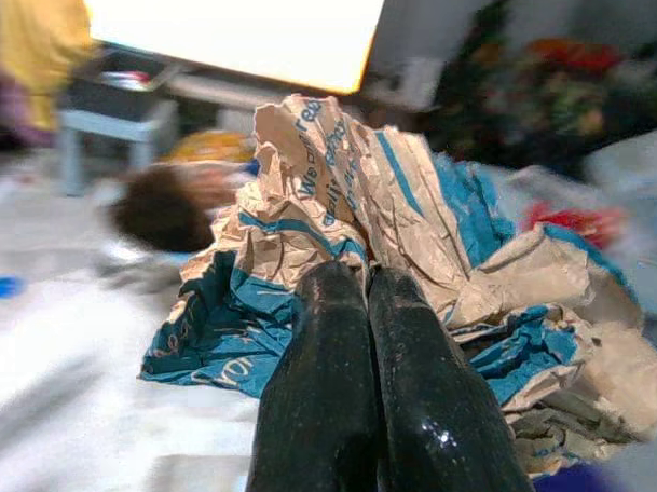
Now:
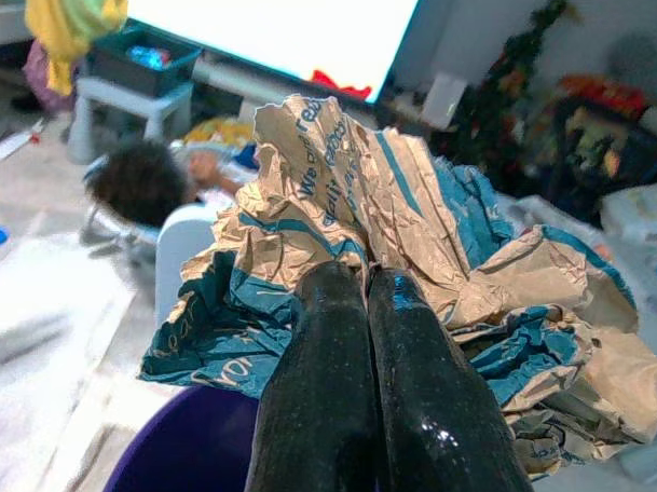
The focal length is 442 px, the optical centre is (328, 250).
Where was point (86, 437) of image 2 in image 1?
[146, 470]
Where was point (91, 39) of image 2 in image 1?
[68, 69]
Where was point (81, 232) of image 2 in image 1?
[92, 267]
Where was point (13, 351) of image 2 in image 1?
[54, 397]
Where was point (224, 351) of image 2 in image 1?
moved
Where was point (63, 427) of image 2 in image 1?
[121, 465]
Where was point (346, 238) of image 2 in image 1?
moved
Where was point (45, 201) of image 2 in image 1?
[48, 241]
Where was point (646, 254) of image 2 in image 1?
[644, 204]
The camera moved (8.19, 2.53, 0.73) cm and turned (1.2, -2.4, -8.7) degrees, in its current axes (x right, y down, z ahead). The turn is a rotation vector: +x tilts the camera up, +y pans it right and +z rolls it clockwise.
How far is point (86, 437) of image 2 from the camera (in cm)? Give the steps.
Same point in image 1: (146, 470)
Lens distortion: small
Corrected for the turn = (146, 470) rotated by (-1.2, 2.4, 8.7) degrees = (134, 449)
Shift in x = 134 - 86 = 48 px
Pixels from centre = 134 - 328 = -194 px
Depth = (focal length · move right - pixels from centre · move ahead) / shift = (442 · 8.19 - (-194) · 0.73) / 48 = (3619.98 - (-141.62)) / 48 = 3761.6 / 48 = 78.4 cm
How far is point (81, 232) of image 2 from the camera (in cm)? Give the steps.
Same point in image 1: (92, 267)
Lens distortion: small
Corrected for the turn = (92, 267) rotated by (-1.2, 2.4, 8.7) degrees = (115, 242)
Shift in x = 115 - 81 = 34 px
Pixels from centre = 115 - 328 = -213 px
Depth = (focal length · move right - pixels from centre · move ahead) / shift = (442 · 8.19 - (-213) · 0.73) / 34 = (3619.98 - (-155.49)) / 34 = 3775.47 / 34 = 111.0 cm
